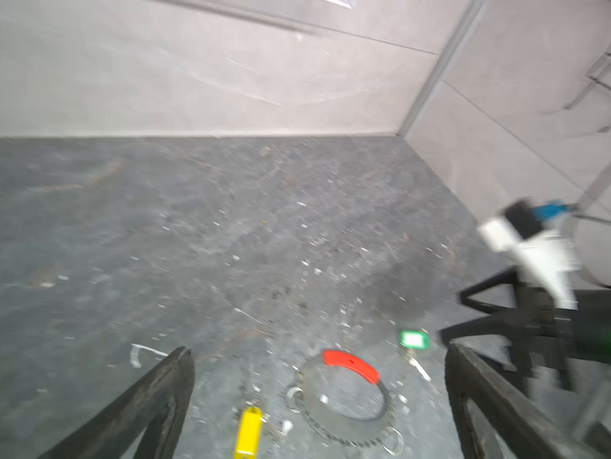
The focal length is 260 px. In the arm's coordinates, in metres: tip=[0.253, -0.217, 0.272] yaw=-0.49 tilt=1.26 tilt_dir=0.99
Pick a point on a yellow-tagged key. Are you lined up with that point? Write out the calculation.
Yellow-tagged key: at (249, 427)
Going straight down, the gripper lands at: (247, 448)
Error right in the image ≈ 0.000 m
Error up in the image ≈ 0.016 m
Image right, in the arm's axes = (cos(yaw), sin(yaw)) = (cos(-0.49), sin(-0.49)) = (0.882, -0.471)
Image up, in the arm's axes = (-sin(yaw), cos(yaw)) = (0.471, 0.882)
Move = error right × image right + error up × image up = 0.000 × (0.882, -0.471) + 0.016 × (0.471, 0.882) = (0.008, 0.014) m
Target = tip + move = (0.253, -0.217) + (0.008, 0.014) = (0.261, -0.203) m
Length of the move = √(0.008² + 0.014²) = 0.016 m
Lined up (within 0.02 m)? 0.016 < 0.02, so yes
